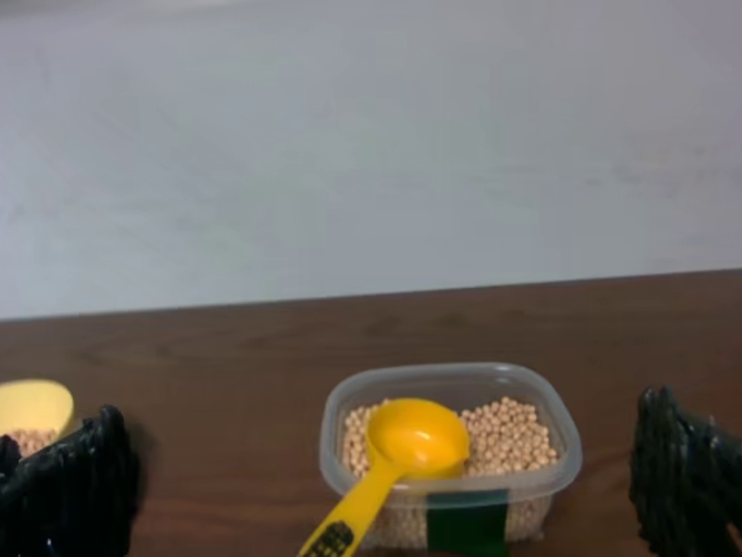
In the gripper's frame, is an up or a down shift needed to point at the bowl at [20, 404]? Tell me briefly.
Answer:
Move the gripper down.
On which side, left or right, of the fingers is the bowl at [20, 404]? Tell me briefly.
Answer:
Left!
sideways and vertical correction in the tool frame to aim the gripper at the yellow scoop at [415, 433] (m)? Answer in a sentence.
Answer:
It's 0.028 m to the right and 0.159 m down in the gripper's frame.
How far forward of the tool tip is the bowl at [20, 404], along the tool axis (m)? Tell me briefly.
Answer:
It's 0.224 m.
